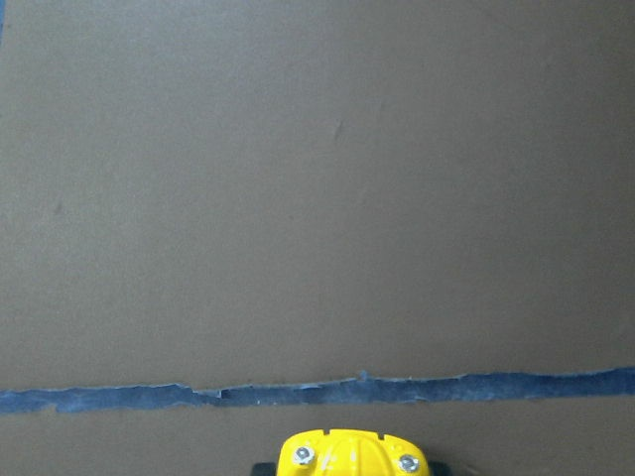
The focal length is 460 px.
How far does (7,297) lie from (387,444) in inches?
6.60

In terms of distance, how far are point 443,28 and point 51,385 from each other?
22.7 centimetres

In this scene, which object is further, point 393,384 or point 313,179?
point 313,179

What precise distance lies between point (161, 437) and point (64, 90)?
16.3 cm

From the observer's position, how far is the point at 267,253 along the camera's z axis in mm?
191

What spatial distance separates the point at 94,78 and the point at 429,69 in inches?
6.11

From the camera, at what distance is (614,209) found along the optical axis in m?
0.183

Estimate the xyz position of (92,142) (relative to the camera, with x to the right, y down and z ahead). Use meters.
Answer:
(-0.103, -0.045, 0.210)

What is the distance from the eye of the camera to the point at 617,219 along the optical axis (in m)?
0.182

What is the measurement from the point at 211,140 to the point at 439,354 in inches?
5.17

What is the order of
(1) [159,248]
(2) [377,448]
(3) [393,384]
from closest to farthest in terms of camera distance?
(2) [377,448] → (3) [393,384] → (1) [159,248]

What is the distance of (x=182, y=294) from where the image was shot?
0.624ft

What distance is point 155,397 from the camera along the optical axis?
0.594 ft

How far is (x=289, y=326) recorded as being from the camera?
7.21 inches

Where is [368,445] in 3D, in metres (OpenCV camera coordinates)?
(0.016, 0.063, 0.143)

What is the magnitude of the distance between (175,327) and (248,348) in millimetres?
32

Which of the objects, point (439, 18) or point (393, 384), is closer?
point (393, 384)

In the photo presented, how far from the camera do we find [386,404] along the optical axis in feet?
0.568

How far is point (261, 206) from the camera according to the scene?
19.6 centimetres

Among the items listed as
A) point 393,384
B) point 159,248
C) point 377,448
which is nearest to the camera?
point 377,448

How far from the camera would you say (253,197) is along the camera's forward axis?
7.76 inches

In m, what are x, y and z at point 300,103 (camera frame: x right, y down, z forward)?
(-0.008, -0.061, 0.205)

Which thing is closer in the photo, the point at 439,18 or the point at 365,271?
the point at 365,271
